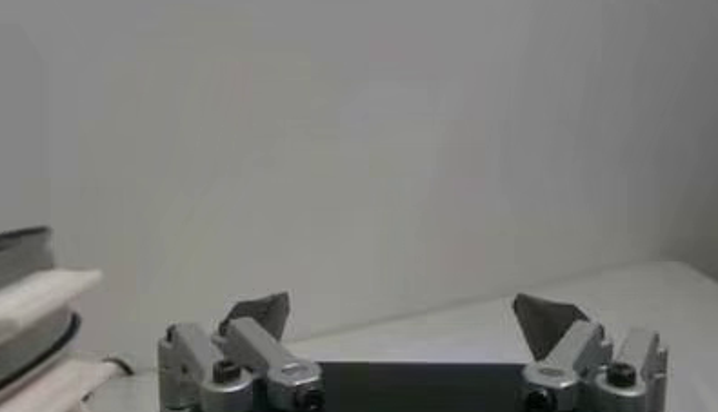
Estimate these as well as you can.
Q1. how far between point column 291, row 251 and point column 406, row 329
Use cm.
A1. 16.1

Q2. If I'm looking through this camera, how far away is point column 180, row 64? Use cm.
A2. 67.4

Q3. How far off is point column 715, row 129 from whoever took this picture? Use cm.
A3. 66.4

Q4. What's the camera depth reading for point column 589, row 53? Use cm.
A4. 65.2

Q5. Give me the depth of point column 406, row 329. Use cm.
A5. 68.1

